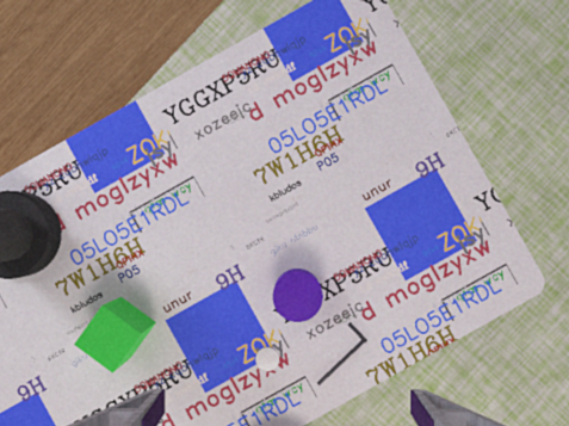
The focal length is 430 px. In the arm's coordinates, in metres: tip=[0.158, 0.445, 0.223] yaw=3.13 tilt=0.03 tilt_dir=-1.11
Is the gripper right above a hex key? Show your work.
Hex key: pixel (347, 356)
Spot straight below the gripper: (291, 278)
Offset right in the picture ≈ 0.058 m
Offset up in the picture ≈ -0.082 m
Picture right, in the arm's axes = (cos(yaw), sin(yaw)) = (cos(3.13), sin(3.13)) = (-1.000, 0.012)
Picture up, in the arm's axes = (-sin(yaw), cos(yaw)) = (-0.012, -1.000)
Move = offset right × picture right + offset up × picture up = 0.058 × (-1.000, 0.012) + (-0.082) × (-0.012, -1.000) = (-0.057, 0.083) m
New position = tip + move = (0.158, 0.445) + (-0.057, 0.083) = (0.101, 0.528) m
Distance to move = √((-0.057)² + 0.083²) = 0.101 m
Lined up (within 0.02 m)? 0.101 ≥ 0.02, so no
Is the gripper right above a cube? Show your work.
Cube: pixel (115, 333)
Spot straight below the gripper: (291, 278)
Offset right in the picture ≈ -0.165 m
Offset up in the picture ≈ -0.051 m
Picture right, in the arm's axes = (cos(yaw), sin(yaw)) = (cos(3.13), sin(3.13)) = (-1.000, 0.012)
Picture up, in the arm's axes = (-sin(yaw), cos(yaw)) = (-0.012, -1.000)
Move = offset right × picture right + offset up × picture up = -0.165 × (-1.000, 0.012) + (-0.051) × (-0.012, -1.000) = (0.166, 0.049) m
New position = tip + move = (0.158, 0.445) + (0.166, 0.049) = (0.324, 0.494) m
Distance to move = √(0.166² + 0.049²) = 0.173 m
Lined up (within 0.02 m)? 0.173 ≥ 0.02, so no
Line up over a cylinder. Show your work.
Cylinder: pixel (297, 295)
Spot straight below the gripper: (291, 278)
Offset right in the picture ≈ 0.006 m
Offset up in the picture ≈ -0.016 m
Picture right, in the arm's axes = (cos(yaw), sin(yaw)) = (cos(3.13), sin(3.13)) = (-1.000, 0.012)
Picture up, in the arm's axes = (-sin(yaw), cos(yaw)) = (-0.012, -1.000)
Move = offset right × picture right + offset up × picture up = 0.006 × (-1.000, 0.012) + (-0.016) × (-0.012, -1.000) = (-0.006, 0.016) m
New position = tip + move = (0.158, 0.445) + (-0.006, 0.016) = (0.152, 0.461) m
Distance to move = √((-0.006)² + 0.016²) = 0.017 m
Lined up before the move (within 0.02 m)? 0.017 < 0.02, so yes
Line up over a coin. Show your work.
Coin: pixel (267, 358)
Spot straight below the gripper: (291, 278)
Offset right in the picture ≈ -0.024 m
Offset up in the picture ≈ -0.086 m
Picture right, in the arm's axes = (cos(yaw), sin(yaw)) = (cos(3.13), sin(3.13)) = (-1.000, 0.012)
Picture up, in the arm's axes = (-sin(yaw), cos(yaw)) = (-0.012, -1.000)
Move = offset right × picture right + offset up × picture up = -0.024 × (-1.000, 0.012) + (-0.086) × (-0.012, -1.000) = (0.025, 0.086) m
New position = tip + move = (0.158, 0.445) + (0.025, 0.086) = (0.183, 0.531) m
Distance to move = √(0.025² + 0.086²) = 0.090 m
Lined up before the move (within 0.02 m)? 0.090 ≥ 0.02, so no
